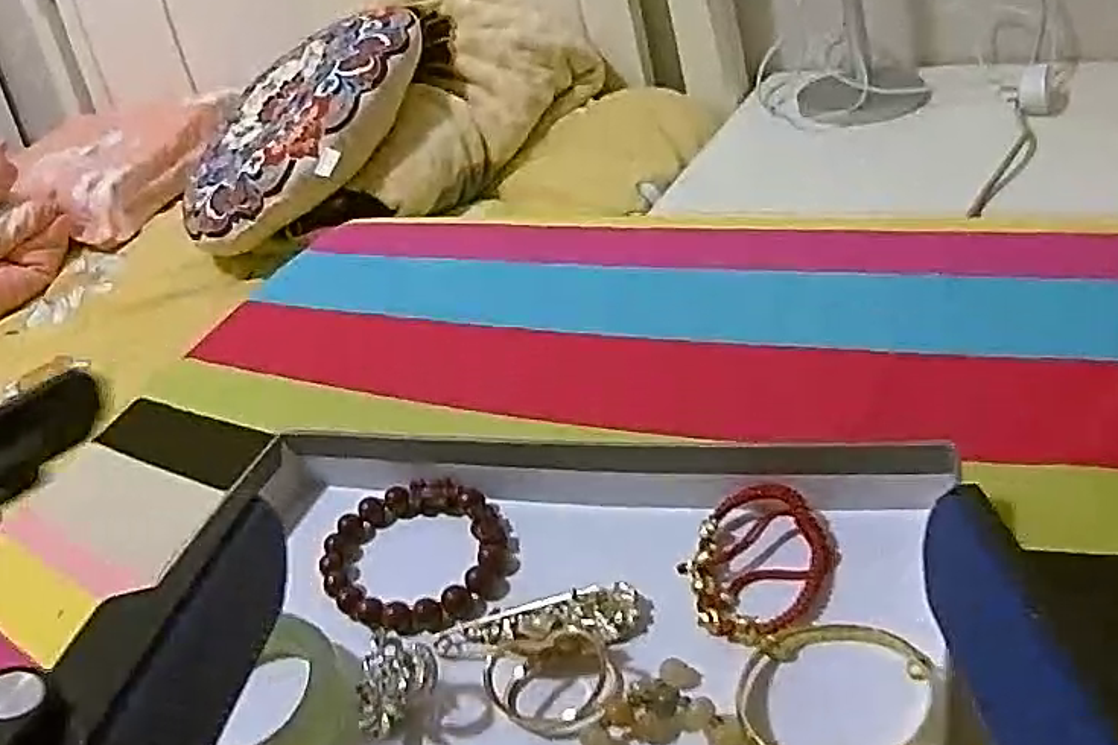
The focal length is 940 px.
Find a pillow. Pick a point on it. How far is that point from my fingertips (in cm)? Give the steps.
Where the fingertips would meet: at (616, 522), depth: about 12.9 cm
Pillow: at (311, 117), depth: about 99.4 cm
Ahead = object depth - fingertip depth = 99.4 - 12.9 = 86.5 cm
Right of the fingertips: about -32.9 cm
Down from the fingertips: about -19.7 cm
Straight-line distance = sqrt(ahead^2 + right^2 + down^2) = sqrt(86.5^2 + (-32.9)^2 + (-19.7)^2) = 94.6 cm
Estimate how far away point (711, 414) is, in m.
0.40
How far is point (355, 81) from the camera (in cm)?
101.6
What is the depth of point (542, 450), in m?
0.36
